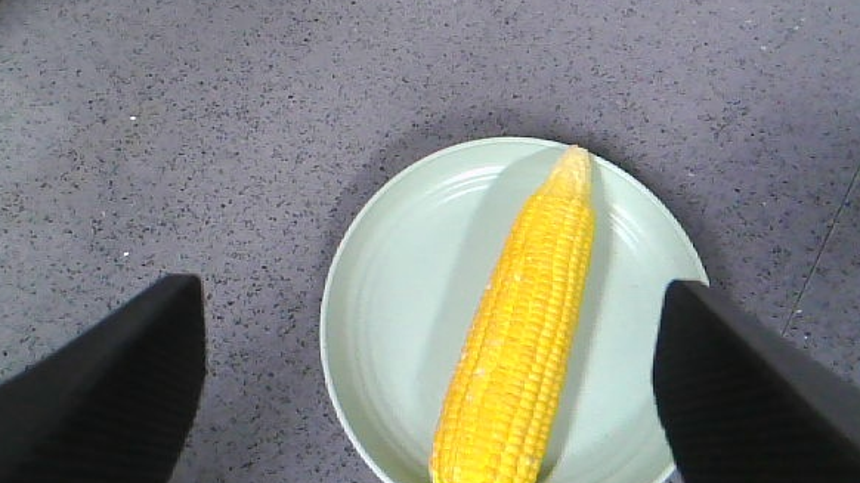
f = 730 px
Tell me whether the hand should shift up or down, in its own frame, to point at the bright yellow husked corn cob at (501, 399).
down
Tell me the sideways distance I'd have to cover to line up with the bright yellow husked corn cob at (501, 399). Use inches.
1.2 in to the right
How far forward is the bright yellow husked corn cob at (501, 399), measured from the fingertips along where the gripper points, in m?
approximately 0.165 m
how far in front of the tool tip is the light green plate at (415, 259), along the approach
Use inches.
approximately 9.9 in
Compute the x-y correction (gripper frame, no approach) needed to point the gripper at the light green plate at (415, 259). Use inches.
0.4 in to the left, then 5.2 in down
